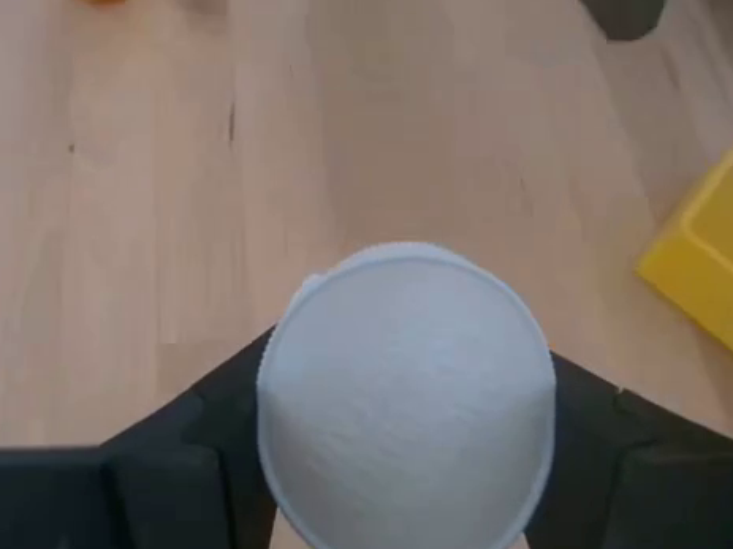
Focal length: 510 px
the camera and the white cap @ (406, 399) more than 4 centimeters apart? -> yep
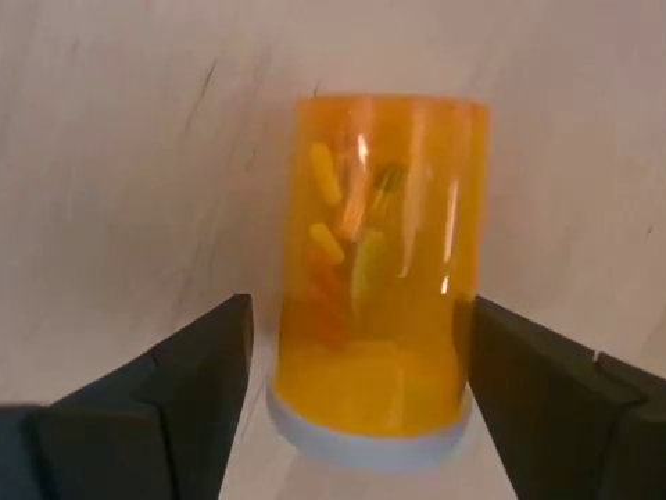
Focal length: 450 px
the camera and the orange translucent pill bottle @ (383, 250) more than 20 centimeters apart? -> nope
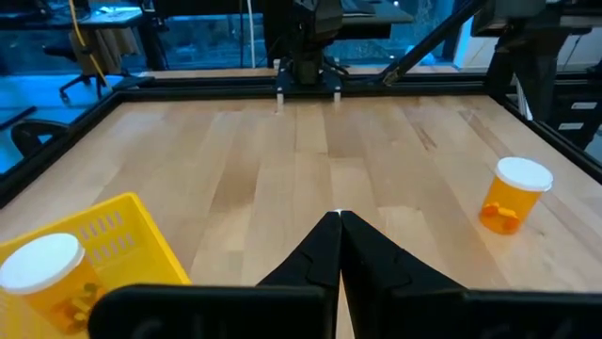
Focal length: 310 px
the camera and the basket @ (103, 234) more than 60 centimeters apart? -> nope
